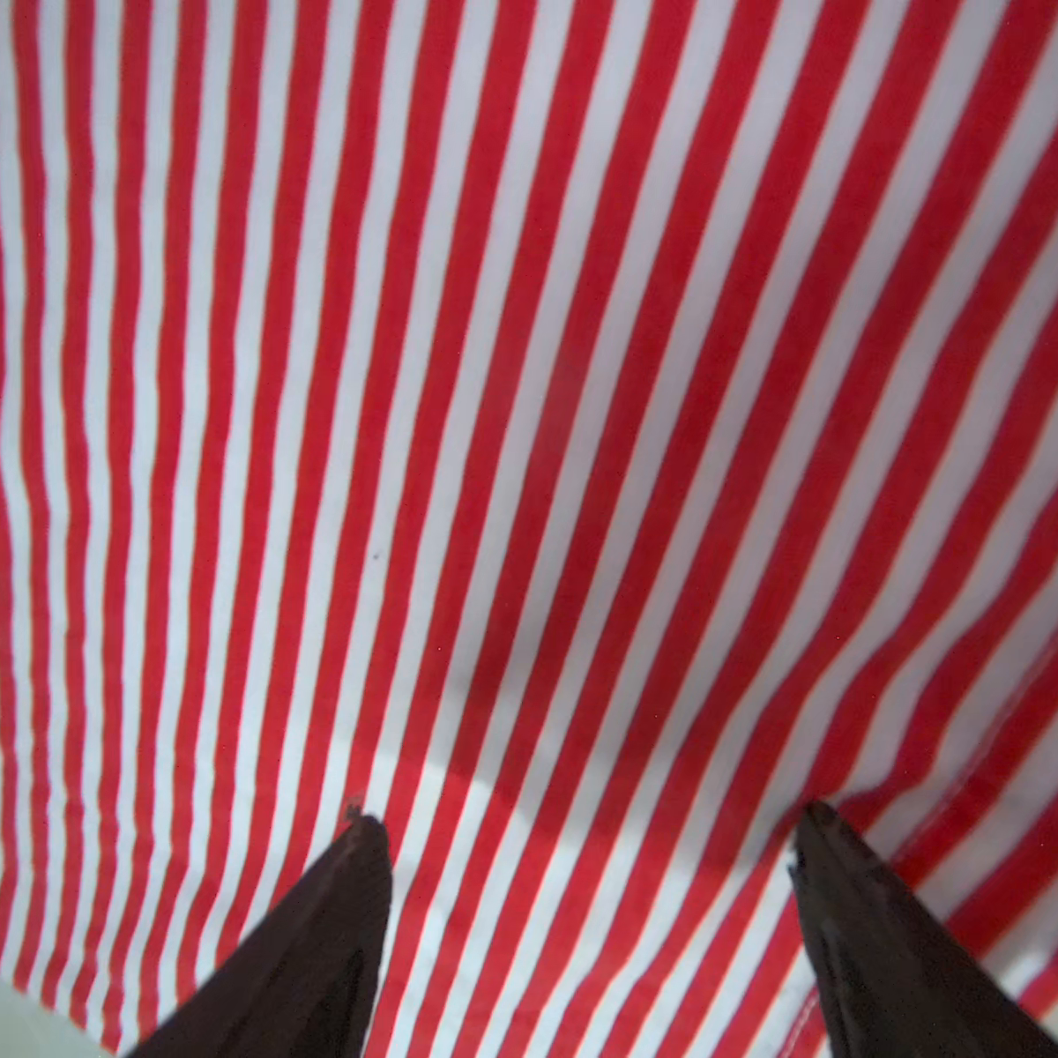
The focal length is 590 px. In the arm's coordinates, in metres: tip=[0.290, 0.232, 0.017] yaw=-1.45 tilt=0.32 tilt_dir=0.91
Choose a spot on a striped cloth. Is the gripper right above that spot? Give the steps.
Striped cloth: pixel (593, 428)
Spot straight below the gripper: (617, 796)
Offset right in the picture ≈ -0.005 m
Offset up in the picture ≈ 0.062 m
Picture right, in the arm's axes = (cos(yaw), sin(yaw)) = (cos(-1.45), sin(-1.45)) = (0.121, -0.993)
Picture up, in the arm's axes = (-sin(yaw), cos(yaw)) = (0.993, 0.121)
Move = offset right * picture right + offset up * picture up = -0.005 * (0.121, -0.993) + 0.062 * (0.993, 0.121) = (0.061, 0.012) m
Target = tip + move = (0.290, 0.232) + (0.061, 0.012) = (0.351, 0.244) m
Distance to move = sqrt(0.061^2 + 0.012^2) = 0.062 m
Lined up (within 0.02 m)? 0.062 >= 0.02, so no
